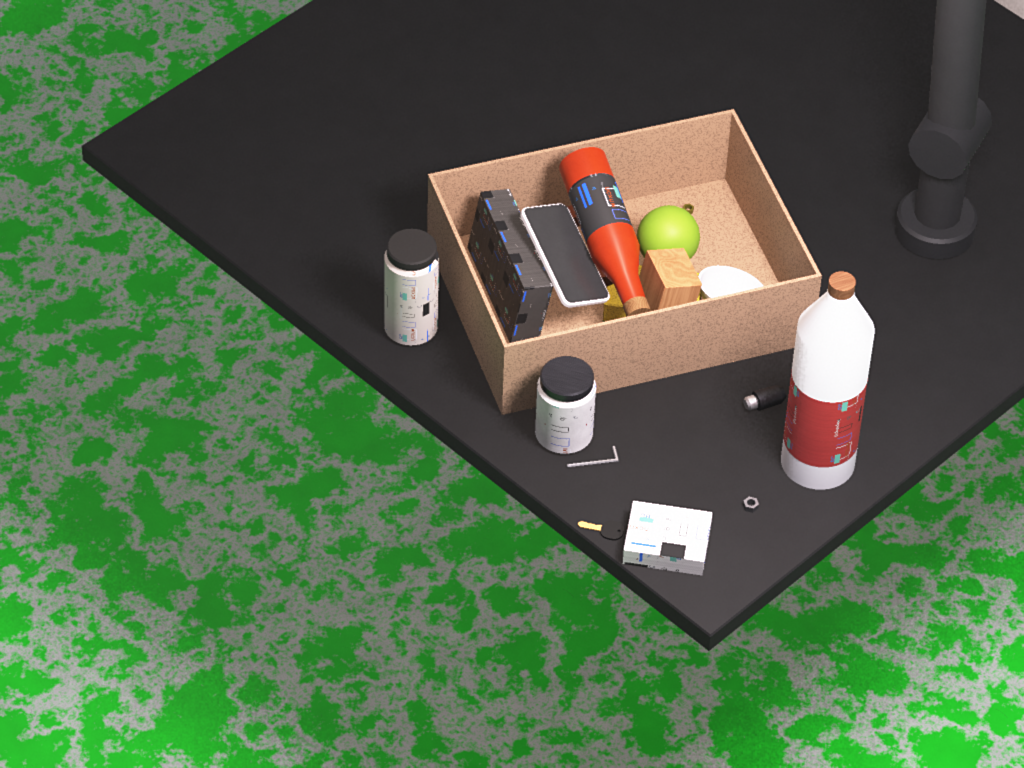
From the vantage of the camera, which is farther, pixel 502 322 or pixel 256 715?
pixel 256 715

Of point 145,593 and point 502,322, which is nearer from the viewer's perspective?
point 502,322

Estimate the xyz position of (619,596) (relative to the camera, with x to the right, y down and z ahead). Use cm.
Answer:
(15.6, 30.9, 535.2)

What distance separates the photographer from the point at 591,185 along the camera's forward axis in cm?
446.9

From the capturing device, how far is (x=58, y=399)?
557.8cm

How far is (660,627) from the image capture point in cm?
531.6

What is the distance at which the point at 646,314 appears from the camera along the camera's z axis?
436.1 cm

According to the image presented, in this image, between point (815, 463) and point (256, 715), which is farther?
point (256, 715)

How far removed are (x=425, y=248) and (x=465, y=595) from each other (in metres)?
1.068

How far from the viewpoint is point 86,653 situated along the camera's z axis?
206.96 inches

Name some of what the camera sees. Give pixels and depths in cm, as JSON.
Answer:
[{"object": "bottle", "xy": [605, 223], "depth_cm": 444.1}, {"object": "block", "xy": [669, 278], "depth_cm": 442.3}]

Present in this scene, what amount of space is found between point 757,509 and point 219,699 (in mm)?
1171

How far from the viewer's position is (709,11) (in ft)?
16.063

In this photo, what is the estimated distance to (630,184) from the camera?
463.3cm

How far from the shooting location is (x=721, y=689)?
5.244m

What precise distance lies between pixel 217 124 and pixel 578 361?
26.84 inches

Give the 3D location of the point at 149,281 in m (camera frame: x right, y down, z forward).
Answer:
(-0.566, -0.160, 5.747)

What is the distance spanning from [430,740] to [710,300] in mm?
1054
